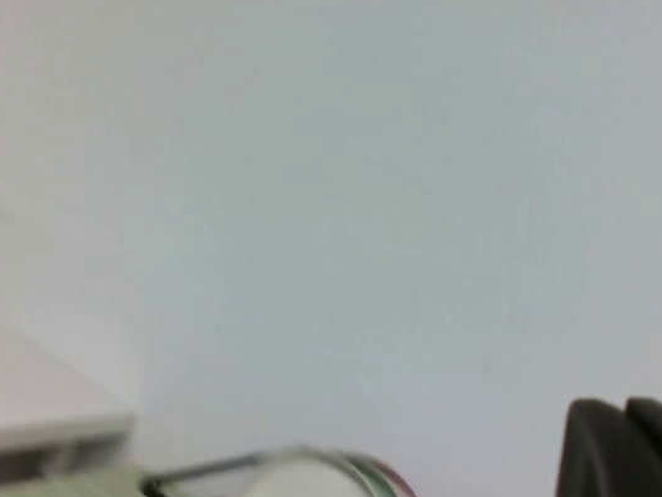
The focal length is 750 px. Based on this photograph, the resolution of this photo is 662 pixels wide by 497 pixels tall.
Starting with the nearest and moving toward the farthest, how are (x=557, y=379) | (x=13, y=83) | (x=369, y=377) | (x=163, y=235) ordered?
(x=557, y=379)
(x=369, y=377)
(x=163, y=235)
(x=13, y=83)

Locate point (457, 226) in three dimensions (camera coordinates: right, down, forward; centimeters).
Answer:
(14.6, -2.5, 86.8)

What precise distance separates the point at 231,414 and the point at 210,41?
1.698ft

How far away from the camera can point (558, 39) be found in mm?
828

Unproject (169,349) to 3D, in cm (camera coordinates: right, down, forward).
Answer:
(-23.2, 14.6, 107.9)

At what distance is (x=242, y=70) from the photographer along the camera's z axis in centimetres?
103.0

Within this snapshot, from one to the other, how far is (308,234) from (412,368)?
21.9 cm

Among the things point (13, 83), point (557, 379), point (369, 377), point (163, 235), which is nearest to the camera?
point (557, 379)

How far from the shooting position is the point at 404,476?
2.897 ft

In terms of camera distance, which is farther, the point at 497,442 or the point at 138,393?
the point at 138,393

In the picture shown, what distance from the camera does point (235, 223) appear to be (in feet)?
3.382

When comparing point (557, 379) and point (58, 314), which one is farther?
point (58, 314)

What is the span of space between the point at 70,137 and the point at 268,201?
400mm

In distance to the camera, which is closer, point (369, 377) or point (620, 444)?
point (620, 444)

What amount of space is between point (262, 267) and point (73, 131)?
1.390 feet

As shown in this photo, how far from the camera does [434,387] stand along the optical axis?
0.872 m

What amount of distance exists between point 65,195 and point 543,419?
31.51 inches

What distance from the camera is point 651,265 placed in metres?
0.765

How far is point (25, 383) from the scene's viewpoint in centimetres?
103.4

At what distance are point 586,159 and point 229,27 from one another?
521 mm

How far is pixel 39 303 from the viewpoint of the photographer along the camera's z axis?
121.5 cm

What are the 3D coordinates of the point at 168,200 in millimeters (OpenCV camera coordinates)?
(-236, -70, 1092)

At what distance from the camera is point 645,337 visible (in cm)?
76.3
